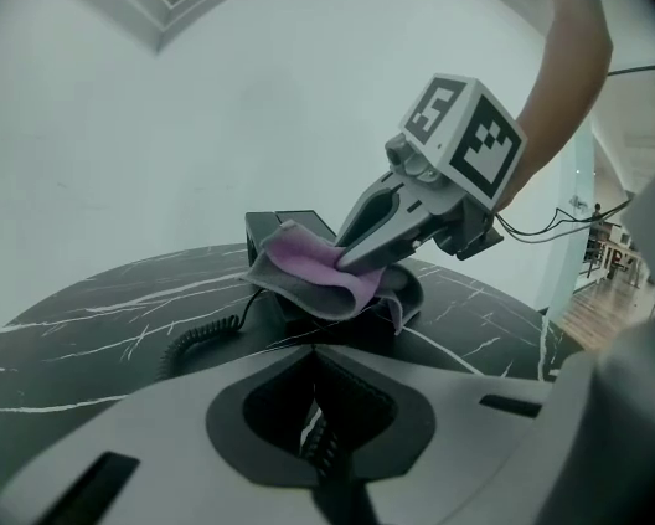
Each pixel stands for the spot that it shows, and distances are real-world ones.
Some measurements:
The distance from the point at (200, 116) to the point at (381, 250) is 82.5 centimeters.
The estimated depth of the point at (201, 173) from the camera is 57.4 centimeters.
The z-distance from the camera to the point at (381, 250) is 16.1 centimeters.
The estimated depth of the point at (338, 97) from the camera is 55.4 centimeters.
The range from the camera to the point at (231, 346) is 15.1 centimeters.
The point at (200, 116) appears at a camera distance of 50.1 centimeters.
